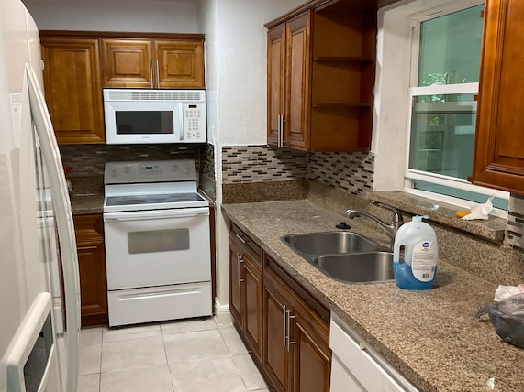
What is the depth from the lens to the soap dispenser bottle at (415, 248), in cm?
173.4
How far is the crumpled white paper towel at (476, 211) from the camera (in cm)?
194.6
